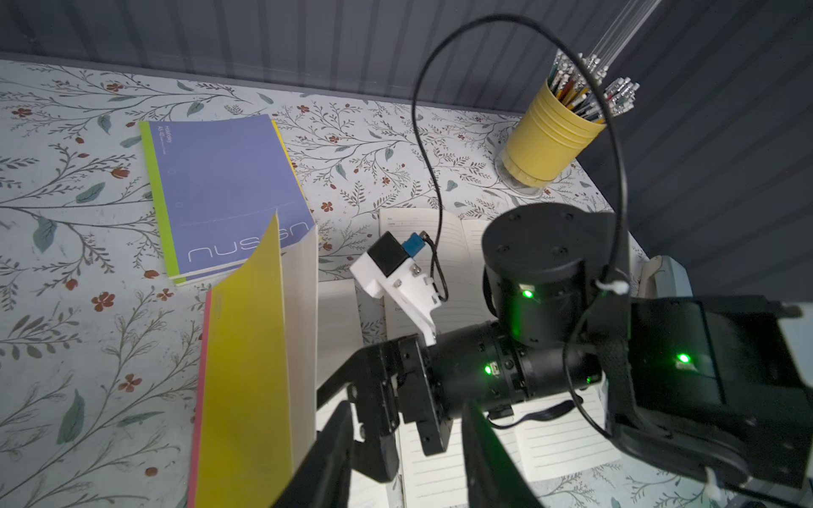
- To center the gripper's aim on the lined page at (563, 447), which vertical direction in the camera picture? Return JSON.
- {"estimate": "down"}
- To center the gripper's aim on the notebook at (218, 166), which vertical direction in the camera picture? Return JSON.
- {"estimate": "up"}
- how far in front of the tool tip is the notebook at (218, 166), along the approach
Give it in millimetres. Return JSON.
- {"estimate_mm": 297}
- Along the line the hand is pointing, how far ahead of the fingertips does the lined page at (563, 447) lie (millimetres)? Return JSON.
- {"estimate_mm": 132}
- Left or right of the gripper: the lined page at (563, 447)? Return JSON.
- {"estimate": "right"}
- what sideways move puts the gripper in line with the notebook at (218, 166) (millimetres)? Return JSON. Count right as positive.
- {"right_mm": -231}
